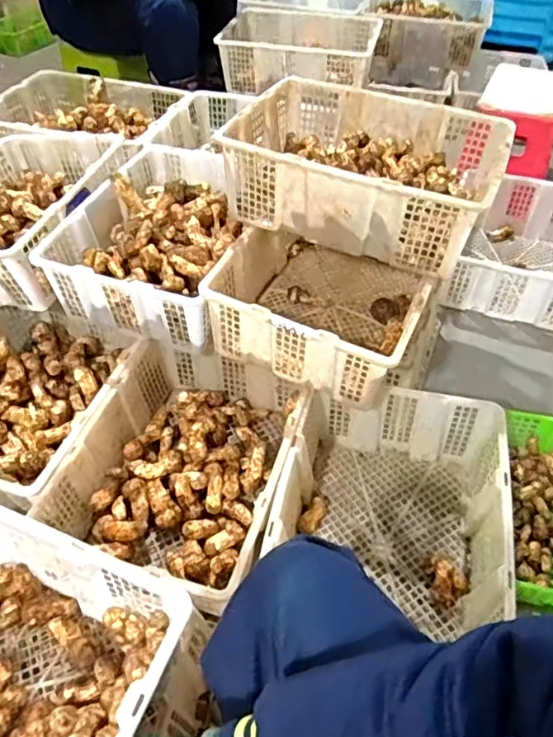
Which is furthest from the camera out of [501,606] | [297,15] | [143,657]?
[297,15]

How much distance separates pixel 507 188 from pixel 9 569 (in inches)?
58.98

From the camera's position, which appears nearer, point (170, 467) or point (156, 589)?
point (156, 589)

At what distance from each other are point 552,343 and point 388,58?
1396 mm

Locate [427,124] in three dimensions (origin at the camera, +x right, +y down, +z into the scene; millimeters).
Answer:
(295, -478, 1085)

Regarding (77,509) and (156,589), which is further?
(77,509)

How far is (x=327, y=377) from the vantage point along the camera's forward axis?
946 mm

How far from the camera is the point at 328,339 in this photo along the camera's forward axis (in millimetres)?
858

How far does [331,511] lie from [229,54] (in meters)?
1.335

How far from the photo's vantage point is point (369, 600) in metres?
0.489

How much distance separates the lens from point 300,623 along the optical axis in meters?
0.466

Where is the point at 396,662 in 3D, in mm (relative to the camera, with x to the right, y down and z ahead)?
(83, 204, 384)

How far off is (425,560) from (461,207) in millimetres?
581

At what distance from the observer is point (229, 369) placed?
1125 mm

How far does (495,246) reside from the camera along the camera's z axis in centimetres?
155.0

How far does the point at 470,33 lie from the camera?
1915 mm

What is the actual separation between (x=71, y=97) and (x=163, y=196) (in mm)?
672

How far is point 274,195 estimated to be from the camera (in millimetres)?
982

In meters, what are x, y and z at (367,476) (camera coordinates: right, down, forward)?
(0.175, 0.209, 1.063)

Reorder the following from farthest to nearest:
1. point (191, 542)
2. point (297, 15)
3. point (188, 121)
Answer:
point (297, 15), point (188, 121), point (191, 542)

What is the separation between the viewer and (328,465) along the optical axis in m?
1.085

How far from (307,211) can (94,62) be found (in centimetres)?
126.3

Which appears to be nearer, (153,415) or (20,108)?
(153,415)
